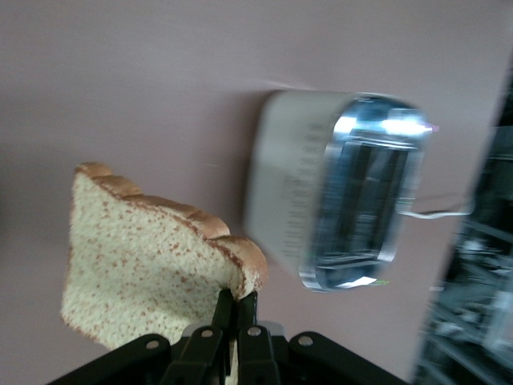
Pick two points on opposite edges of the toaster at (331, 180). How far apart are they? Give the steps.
True span ≈ 23.1 cm
Edge pixels: (306, 286), (353, 93)
Span in pixels = √((353 - 306)² + (286 - 93)²) = 199 px
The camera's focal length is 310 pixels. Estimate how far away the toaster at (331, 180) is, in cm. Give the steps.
Depth = focal length · true span / span in pixels = 310 · 23.1 / 199 = 36.0 cm
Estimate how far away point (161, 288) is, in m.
0.167
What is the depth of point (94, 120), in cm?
36.7
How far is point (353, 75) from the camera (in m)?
0.523
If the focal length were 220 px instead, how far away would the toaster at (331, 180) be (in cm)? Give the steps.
Depth = focal length · true span / span in pixels = 220 · 23.1 / 199 = 25.5 cm
